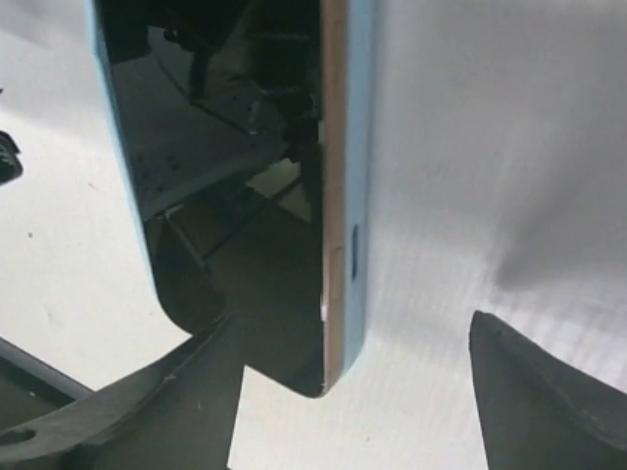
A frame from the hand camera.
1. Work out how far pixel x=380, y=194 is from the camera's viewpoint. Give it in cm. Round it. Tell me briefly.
16 centimeters or so.
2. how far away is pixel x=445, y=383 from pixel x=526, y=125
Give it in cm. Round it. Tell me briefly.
Somewhere around 9 centimeters.
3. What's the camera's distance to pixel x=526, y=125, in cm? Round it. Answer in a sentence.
I'd say 13 centimeters.
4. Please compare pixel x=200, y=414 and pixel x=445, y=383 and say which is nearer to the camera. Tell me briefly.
Pixel x=200, y=414.
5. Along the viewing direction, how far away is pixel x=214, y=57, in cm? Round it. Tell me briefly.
Looks like 14 centimeters.
